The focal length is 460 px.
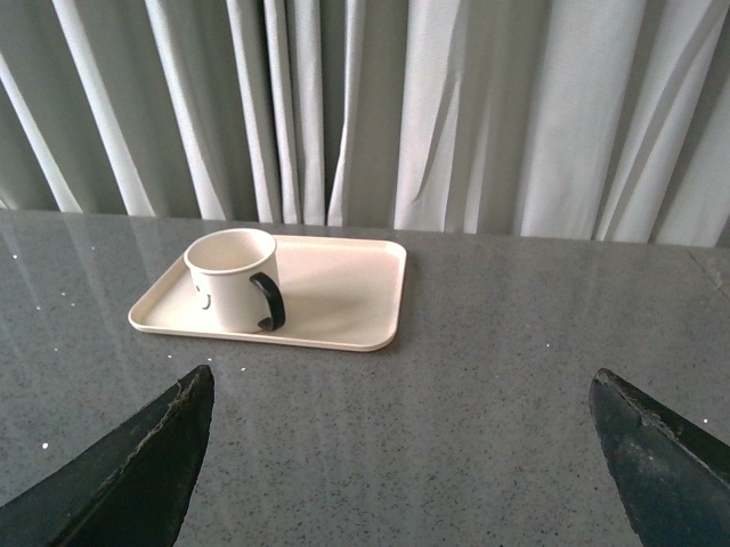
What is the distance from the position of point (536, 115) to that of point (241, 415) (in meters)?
0.51

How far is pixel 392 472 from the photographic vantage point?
1.161 ft

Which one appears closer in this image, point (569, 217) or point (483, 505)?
point (483, 505)

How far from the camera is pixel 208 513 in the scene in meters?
0.33

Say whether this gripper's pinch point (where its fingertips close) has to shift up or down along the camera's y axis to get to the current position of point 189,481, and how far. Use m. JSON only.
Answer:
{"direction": "down", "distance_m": 0.017}

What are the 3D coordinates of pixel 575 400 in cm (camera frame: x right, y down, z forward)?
(19.1, 11.1, 41.1)

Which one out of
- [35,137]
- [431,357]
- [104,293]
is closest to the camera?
[431,357]

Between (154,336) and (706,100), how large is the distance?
699 millimetres

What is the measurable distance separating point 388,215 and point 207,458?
0.46 meters

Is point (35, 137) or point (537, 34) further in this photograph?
point (35, 137)

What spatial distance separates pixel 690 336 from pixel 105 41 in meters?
0.83

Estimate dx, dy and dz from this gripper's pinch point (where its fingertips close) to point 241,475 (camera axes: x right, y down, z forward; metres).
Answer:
(-0.105, 0.132, 0.253)

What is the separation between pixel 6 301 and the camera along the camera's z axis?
565mm

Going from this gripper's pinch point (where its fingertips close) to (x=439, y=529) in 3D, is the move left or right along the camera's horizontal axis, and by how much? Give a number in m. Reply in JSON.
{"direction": "right", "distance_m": 0.044}

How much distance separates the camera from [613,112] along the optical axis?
54.0 cm

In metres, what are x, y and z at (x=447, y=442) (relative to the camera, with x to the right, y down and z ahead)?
(0.068, 0.136, 0.376)

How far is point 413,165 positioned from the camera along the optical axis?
25.01 inches

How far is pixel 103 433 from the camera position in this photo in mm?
390

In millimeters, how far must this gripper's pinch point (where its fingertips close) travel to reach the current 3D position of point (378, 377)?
349

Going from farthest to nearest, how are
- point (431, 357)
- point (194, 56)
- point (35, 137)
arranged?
point (35, 137) → point (194, 56) → point (431, 357)

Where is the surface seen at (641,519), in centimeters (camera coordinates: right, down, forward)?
(5.2, 4.5, 8.4)

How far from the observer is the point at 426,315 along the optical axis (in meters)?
0.53

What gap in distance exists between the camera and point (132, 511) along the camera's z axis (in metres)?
0.07

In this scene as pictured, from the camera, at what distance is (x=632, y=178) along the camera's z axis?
59.1 centimetres

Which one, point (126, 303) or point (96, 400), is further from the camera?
point (126, 303)

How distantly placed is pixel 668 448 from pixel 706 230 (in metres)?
0.70

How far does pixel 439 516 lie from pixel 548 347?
8.95 inches
